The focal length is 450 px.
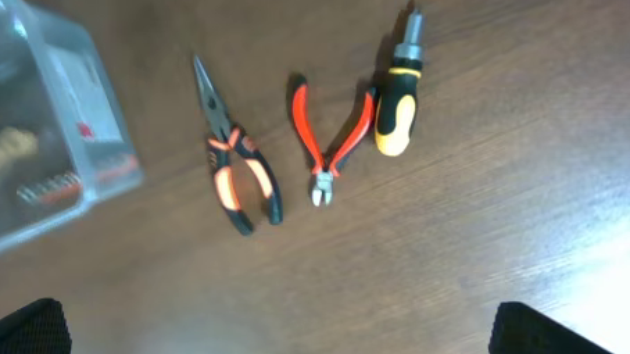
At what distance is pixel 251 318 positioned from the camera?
426mm

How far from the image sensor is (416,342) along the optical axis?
40.2 centimetres

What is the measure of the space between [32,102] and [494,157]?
17.33 inches

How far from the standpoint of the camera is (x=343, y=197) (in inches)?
15.57

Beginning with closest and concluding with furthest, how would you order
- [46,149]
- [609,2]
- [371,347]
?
[609,2] → [371,347] → [46,149]

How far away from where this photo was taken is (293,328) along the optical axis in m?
0.420

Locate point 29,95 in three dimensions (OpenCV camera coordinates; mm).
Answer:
(-292, -84, 434)

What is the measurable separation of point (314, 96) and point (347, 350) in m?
0.228

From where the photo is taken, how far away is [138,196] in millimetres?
429

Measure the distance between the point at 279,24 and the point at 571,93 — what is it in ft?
0.777

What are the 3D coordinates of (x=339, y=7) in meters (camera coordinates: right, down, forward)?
(0.020, -0.142, 0.374)

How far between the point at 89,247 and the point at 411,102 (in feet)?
1.130

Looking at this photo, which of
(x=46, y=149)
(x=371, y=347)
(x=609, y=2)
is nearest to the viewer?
(x=609, y=2)

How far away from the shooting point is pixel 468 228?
15.03 inches

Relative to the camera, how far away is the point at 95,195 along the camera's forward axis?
33.1cm

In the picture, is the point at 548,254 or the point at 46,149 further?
the point at 46,149

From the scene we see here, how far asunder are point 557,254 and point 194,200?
31.0cm

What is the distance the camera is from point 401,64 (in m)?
0.352

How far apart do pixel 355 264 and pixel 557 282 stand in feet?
0.521

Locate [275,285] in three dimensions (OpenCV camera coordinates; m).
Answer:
(-0.037, 0.099, 0.417)

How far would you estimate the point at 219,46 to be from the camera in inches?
15.56

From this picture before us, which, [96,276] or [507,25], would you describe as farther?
[96,276]

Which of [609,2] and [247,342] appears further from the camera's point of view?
[247,342]
